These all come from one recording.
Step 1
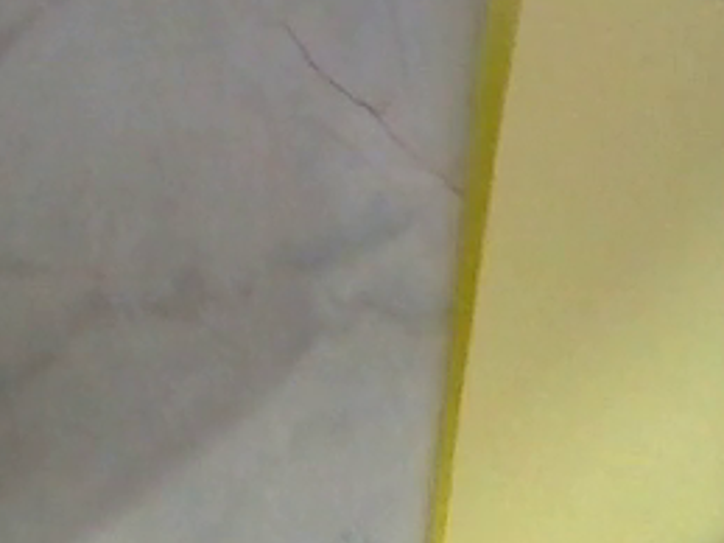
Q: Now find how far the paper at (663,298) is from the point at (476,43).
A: Just about 0.057 m.
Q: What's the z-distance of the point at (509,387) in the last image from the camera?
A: About 0.151 m.
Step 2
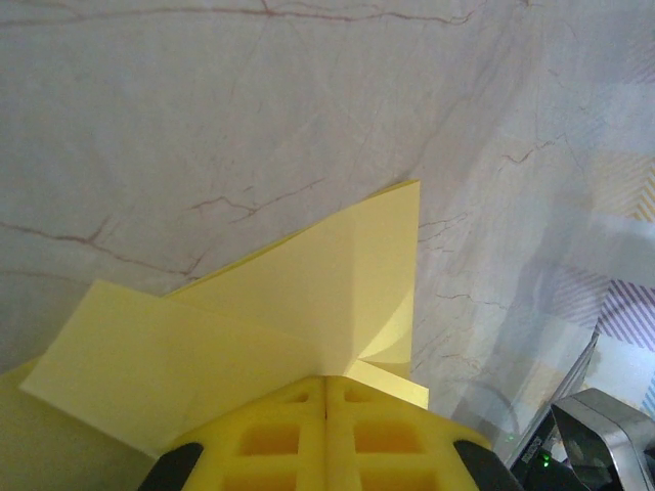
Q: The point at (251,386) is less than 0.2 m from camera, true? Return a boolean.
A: true
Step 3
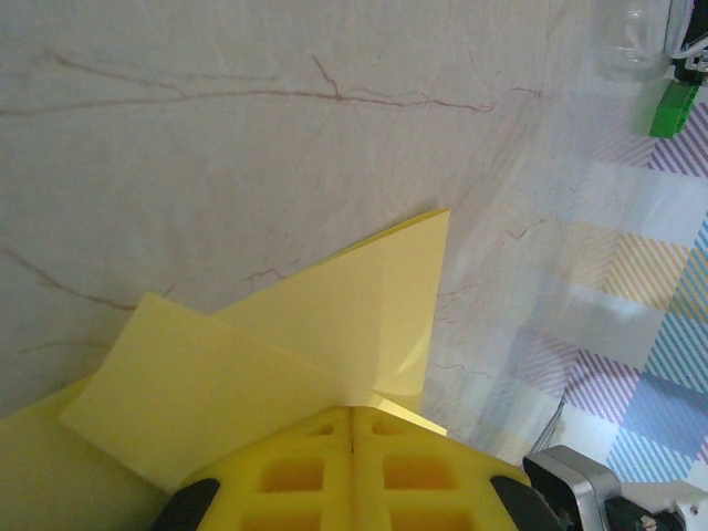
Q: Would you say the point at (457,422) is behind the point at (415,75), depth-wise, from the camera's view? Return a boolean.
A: true
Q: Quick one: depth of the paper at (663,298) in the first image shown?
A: It's 0.171 m away.
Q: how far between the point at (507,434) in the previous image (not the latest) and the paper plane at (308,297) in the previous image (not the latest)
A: 0.279 m or so.
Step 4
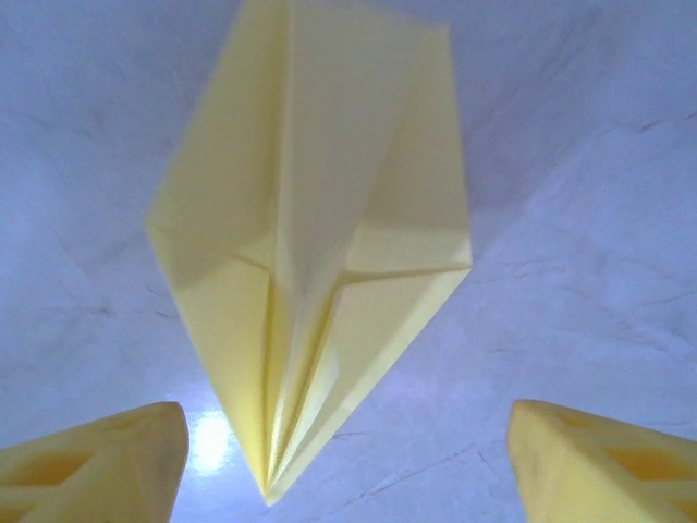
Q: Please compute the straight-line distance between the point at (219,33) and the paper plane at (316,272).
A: Around 0.100 m, point to point.
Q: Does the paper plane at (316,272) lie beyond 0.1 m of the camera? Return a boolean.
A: true
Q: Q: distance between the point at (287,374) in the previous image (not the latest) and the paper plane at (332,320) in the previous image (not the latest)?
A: approx 0.013 m
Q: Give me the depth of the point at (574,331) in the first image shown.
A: Close to 0.158 m.
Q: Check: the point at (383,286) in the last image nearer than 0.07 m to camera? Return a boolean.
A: false
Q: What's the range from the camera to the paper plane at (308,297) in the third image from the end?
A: About 0.080 m.
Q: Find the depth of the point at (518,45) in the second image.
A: About 0.119 m.
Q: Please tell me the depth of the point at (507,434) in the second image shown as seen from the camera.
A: 0.288 m.
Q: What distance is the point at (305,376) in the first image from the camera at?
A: Roughly 0.128 m from the viewpoint.
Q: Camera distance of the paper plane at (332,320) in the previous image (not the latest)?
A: The depth is 0.080 m.
